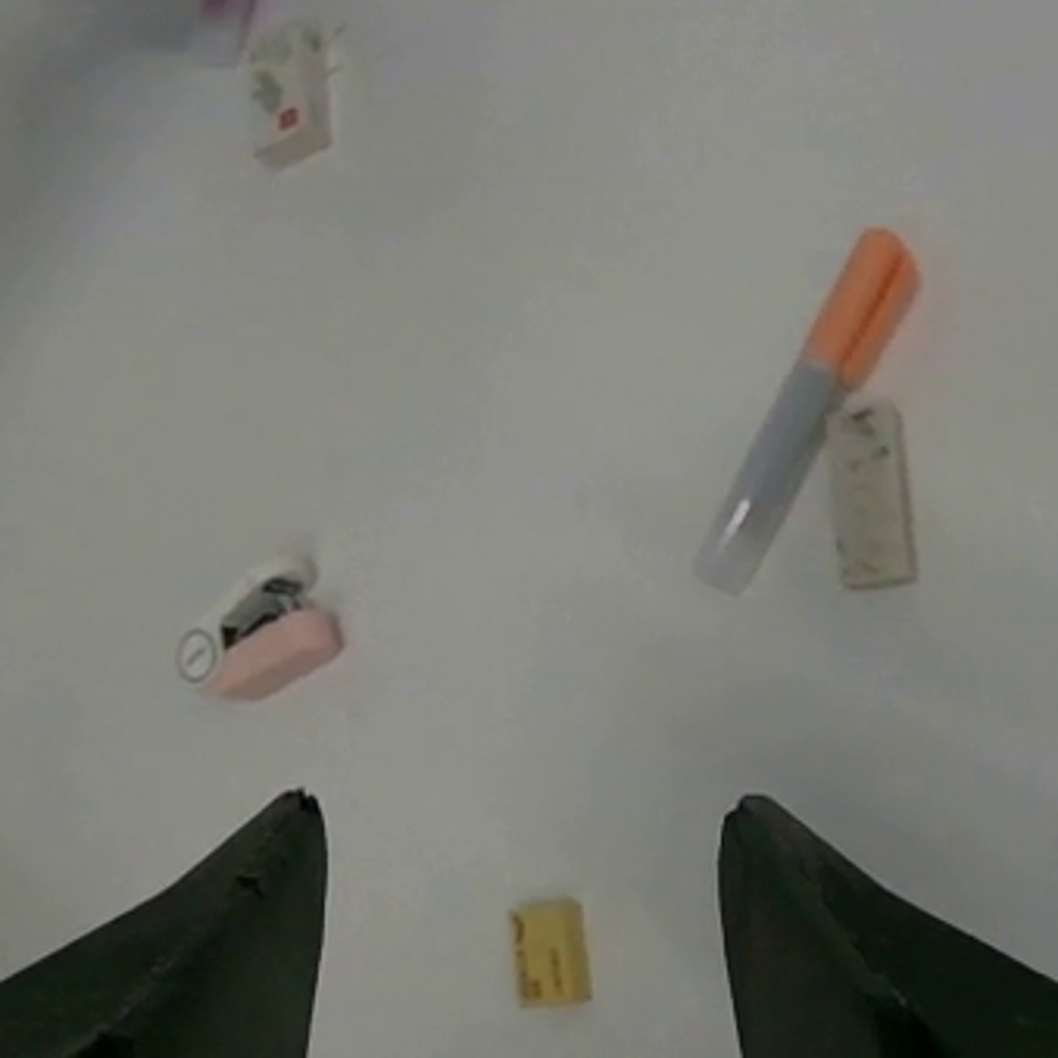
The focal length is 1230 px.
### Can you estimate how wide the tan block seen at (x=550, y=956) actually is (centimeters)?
Close to 2.5 cm.

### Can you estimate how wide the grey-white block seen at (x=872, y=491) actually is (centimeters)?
Close to 2.3 cm.

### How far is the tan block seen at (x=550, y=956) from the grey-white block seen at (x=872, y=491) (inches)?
Somewhere around 7.0 in.

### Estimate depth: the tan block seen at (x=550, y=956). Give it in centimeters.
It's about 40.1 cm away.

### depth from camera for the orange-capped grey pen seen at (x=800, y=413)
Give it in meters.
Close to 0.374 m.

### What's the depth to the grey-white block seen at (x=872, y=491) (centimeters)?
That's 36.4 cm.

